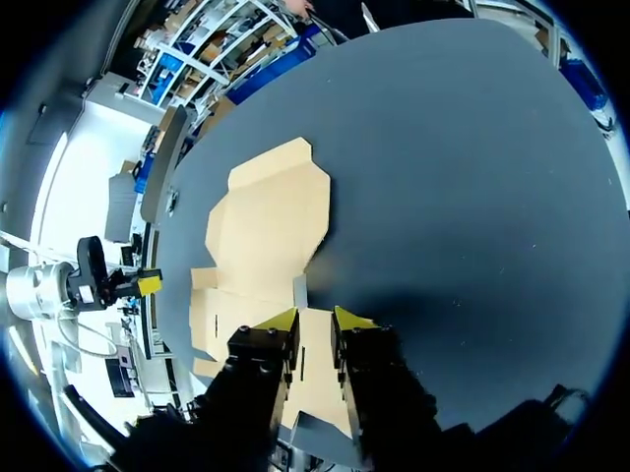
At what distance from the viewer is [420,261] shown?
0.161 m

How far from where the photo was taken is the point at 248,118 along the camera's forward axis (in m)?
0.393

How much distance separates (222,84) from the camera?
201.4cm

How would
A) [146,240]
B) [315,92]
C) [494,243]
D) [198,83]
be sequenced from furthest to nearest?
[198,83] → [146,240] → [315,92] → [494,243]

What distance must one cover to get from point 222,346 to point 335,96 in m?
0.441

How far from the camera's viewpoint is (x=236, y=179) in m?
0.345

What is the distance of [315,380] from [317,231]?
0.166 metres

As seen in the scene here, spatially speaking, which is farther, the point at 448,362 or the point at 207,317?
the point at 207,317

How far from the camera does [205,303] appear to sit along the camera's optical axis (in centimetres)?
34.4

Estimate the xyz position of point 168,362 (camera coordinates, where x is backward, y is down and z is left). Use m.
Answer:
(-2.270, 2.069, 2.432)

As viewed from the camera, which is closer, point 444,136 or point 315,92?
point 444,136

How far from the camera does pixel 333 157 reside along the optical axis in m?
0.236

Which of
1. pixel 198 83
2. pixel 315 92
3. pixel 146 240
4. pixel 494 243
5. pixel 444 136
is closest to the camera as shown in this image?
pixel 494 243

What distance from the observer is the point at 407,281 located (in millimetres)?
165

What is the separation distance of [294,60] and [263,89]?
71.25 inches

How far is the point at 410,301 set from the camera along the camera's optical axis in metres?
0.159

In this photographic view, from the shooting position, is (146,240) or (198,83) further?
(198,83)

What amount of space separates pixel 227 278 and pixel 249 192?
0.144m

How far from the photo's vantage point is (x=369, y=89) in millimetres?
225

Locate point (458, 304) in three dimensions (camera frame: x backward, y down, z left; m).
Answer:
(-0.135, 0.056, -0.116)

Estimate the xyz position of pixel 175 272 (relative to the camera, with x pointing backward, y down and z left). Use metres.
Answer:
(-0.468, 0.100, 0.388)

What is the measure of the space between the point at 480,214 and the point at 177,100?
148.64 inches

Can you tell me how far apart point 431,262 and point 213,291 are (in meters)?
0.343
